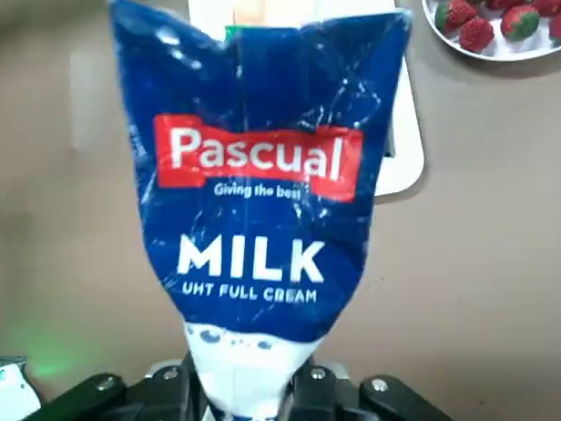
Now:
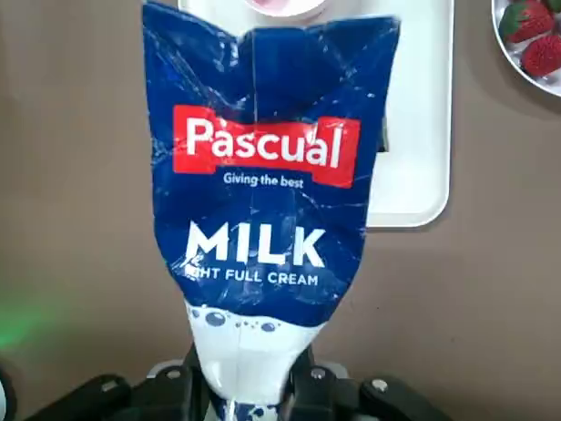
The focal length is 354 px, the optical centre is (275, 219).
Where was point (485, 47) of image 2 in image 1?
[431, 41]
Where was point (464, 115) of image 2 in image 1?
[426, 94]
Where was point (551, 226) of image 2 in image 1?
[528, 173]
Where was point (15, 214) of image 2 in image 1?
[68, 245]
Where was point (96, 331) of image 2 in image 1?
[129, 346]
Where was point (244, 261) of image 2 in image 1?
moved
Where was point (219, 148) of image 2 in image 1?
moved
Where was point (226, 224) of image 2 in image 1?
moved
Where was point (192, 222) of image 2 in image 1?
moved
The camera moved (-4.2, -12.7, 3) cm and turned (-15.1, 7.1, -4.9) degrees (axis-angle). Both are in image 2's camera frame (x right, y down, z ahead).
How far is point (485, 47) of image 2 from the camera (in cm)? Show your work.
Match in image 1: (431, 41)
Lens distortion: small
With the camera's turn undone = (431, 41) rotated by (15.1, -7.1, 4.9) degrees = (425, -67)
Shift in y = -67 - 47 = -114 px
Pixels from centre = -67 - 219 = -286 px
Depth = (focal length × move down - pixels from centre × move ahead) / shift = (354 × (-12.7) - (-286) × 3) / (-114) = (-4495.8 - (-858)) / (-114) = -3637.8 / (-114) = 31.9 cm
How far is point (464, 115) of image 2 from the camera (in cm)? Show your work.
Match in image 1: (426, 94)
Lens distortion: small
With the camera's turn undone = (426, 94) rotated by (15.1, -7.1, 4.9) degrees = (408, -1)
Shift in y = -1 - 115 = -116 px
Pixels from centre = -1 - 219 = -220 px
Depth = (focal length × move down - pixels from centre × move ahead) / shift = (354 × (-12.7) - (-220) × 3) / (-116) = (-4495.8 - (-660)) / (-116) = -3835.8 / (-116) = 33.1 cm
